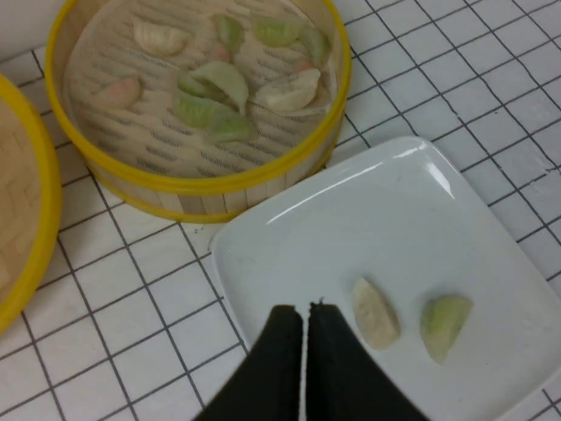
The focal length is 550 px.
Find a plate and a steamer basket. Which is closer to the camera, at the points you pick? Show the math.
Plate: pixel (387, 221), depth ≈ 48.1 cm
Steamer basket: pixel (190, 181), depth ≈ 41.6 cm
Comparison: 41.6 < 48.1
Closer to the camera: steamer basket
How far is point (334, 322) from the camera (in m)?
0.105
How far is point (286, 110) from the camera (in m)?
0.483
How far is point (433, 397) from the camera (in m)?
0.421
